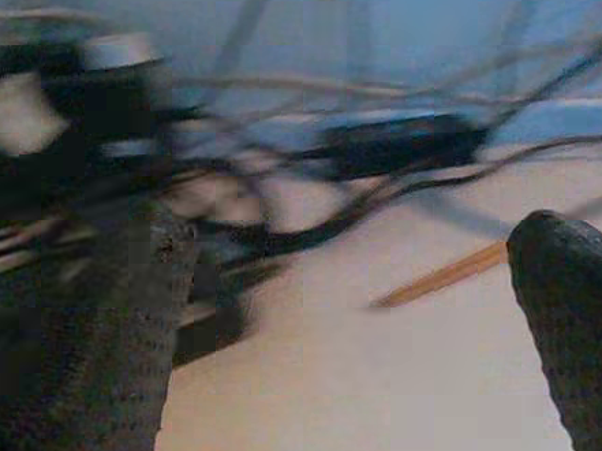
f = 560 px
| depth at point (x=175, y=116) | 0.480 m |
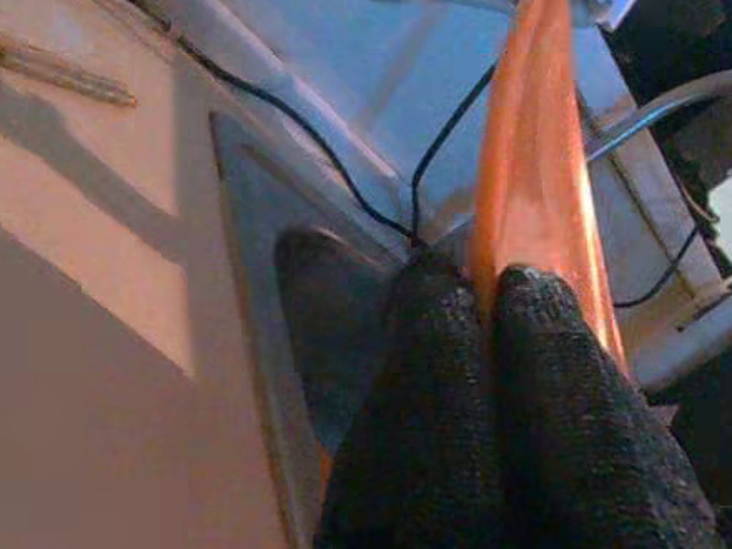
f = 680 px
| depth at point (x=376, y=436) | 0.065 m |
